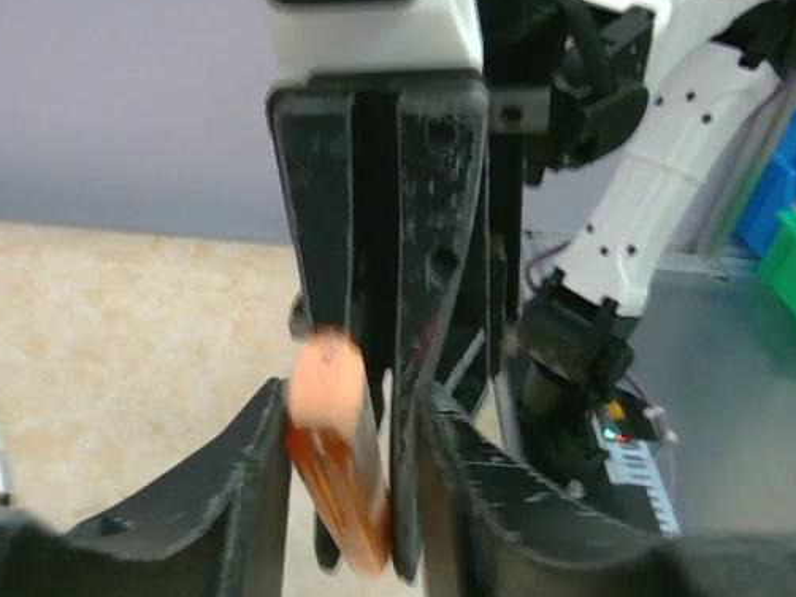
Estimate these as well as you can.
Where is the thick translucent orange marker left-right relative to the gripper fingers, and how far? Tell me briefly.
Best guess: 0.4 cm left.
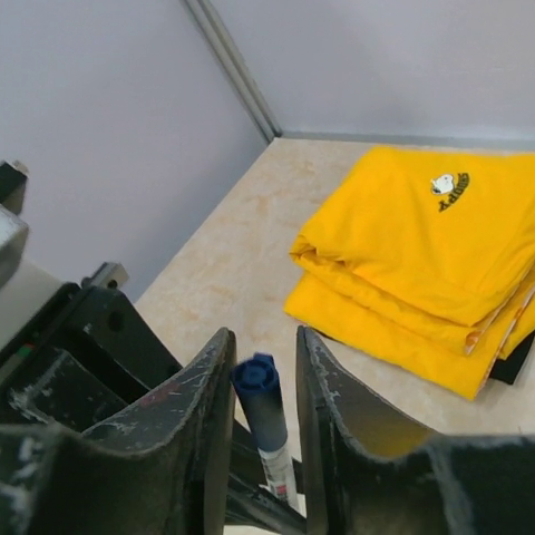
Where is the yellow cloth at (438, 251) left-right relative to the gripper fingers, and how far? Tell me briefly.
Best guess: 17.2 cm right.
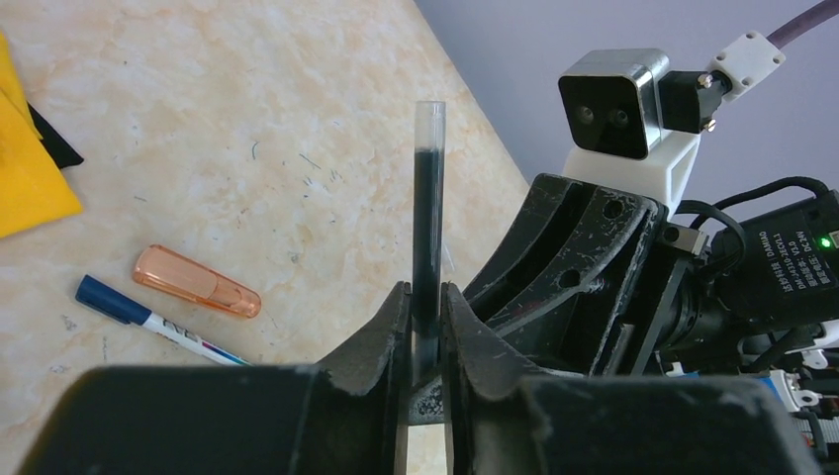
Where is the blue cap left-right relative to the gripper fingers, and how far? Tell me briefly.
Best guess: 19.4 cm left.
